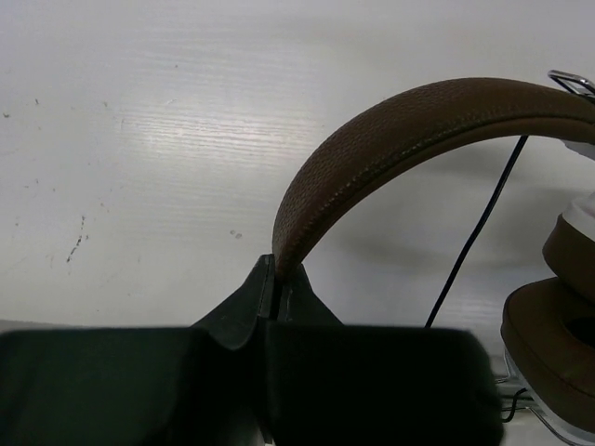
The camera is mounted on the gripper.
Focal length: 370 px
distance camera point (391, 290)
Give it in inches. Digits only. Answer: 10.8
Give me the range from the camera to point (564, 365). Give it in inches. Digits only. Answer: 5.9
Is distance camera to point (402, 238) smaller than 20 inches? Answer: yes
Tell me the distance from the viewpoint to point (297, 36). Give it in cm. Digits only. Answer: 24.9
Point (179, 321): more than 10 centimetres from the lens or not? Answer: yes
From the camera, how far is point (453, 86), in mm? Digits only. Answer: 104
